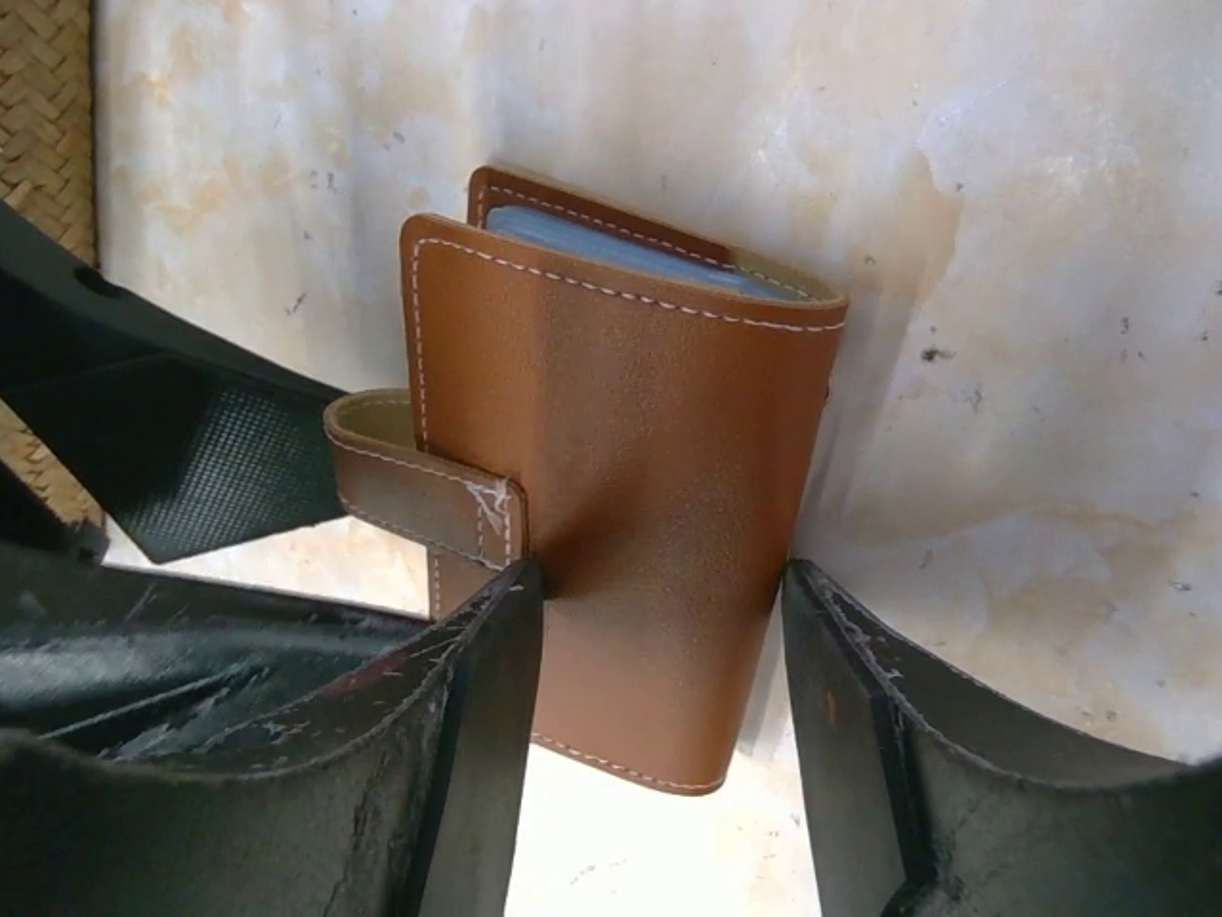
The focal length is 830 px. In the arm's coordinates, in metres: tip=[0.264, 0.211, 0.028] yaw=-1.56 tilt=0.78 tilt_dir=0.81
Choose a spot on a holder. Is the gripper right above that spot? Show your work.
Holder: at (611, 459)
Spot straight below the gripper: (664, 577)
Offset right in the image ≈ -0.003 m
Offset up in the image ≈ 0.025 m
Image right, in the arm's axes = (cos(yaw), sin(yaw)) = (cos(-1.56), sin(-1.56)) = (0.011, -1.000)
Image up, in the arm's axes = (-sin(yaw), cos(yaw)) = (1.000, 0.011)
Move = offset right * image right + offset up * image up = -0.003 * (0.011, -1.000) + 0.025 * (1.000, 0.011) = (0.025, 0.003) m
Target = tip + move = (0.264, 0.211) + (0.025, 0.003) = (0.289, 0.214) m
Distance to move = sqrt(0.025^2 + 0.003^2) = 0.025 m
Lined up (within 0.02 m)? 0.025 >= 0.02, so no
